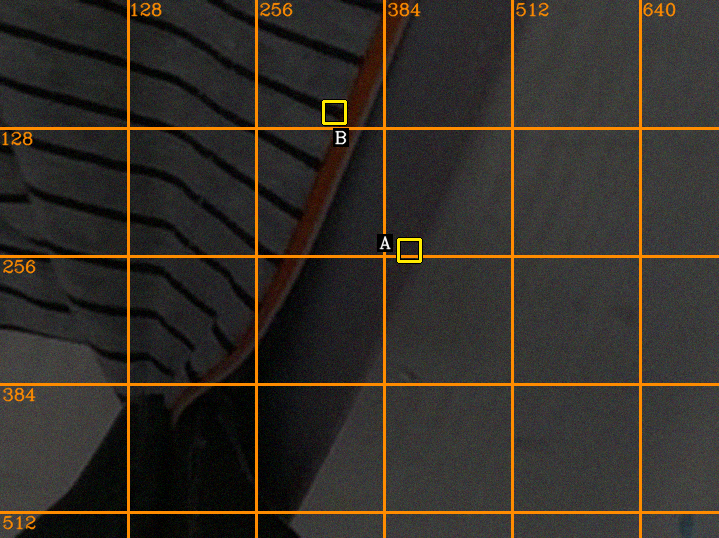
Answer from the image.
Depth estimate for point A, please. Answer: 153 mm.
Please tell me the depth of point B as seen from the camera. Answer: 146 mm.
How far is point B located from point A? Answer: 22 mm.
